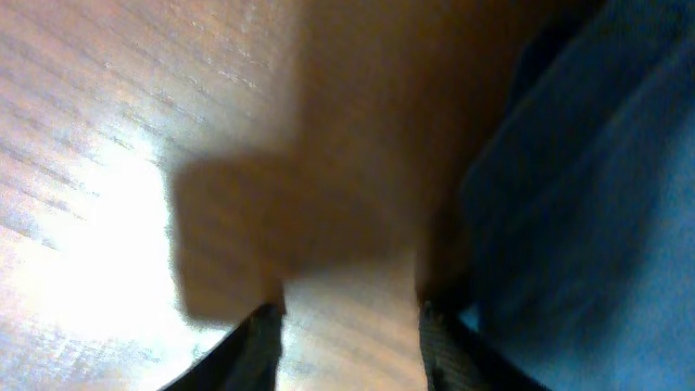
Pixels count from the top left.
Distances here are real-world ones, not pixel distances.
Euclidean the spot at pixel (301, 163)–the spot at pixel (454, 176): 42 mm
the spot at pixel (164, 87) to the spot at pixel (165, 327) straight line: 60 mm
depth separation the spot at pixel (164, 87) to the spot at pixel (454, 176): 22 mm
